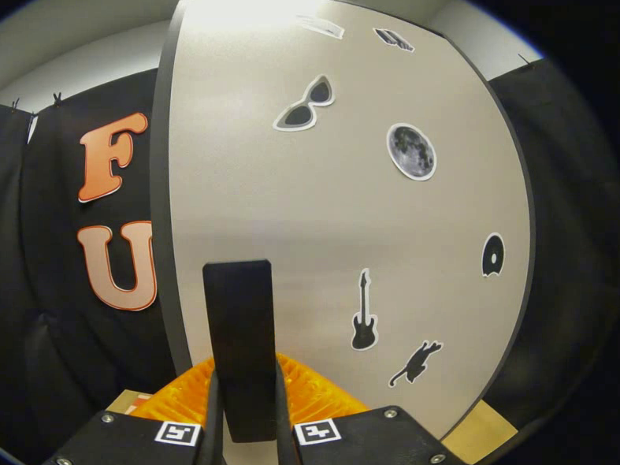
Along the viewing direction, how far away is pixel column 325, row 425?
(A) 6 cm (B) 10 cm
A
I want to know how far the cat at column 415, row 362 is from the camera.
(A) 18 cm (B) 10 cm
A
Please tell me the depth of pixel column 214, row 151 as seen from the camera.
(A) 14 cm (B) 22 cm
A
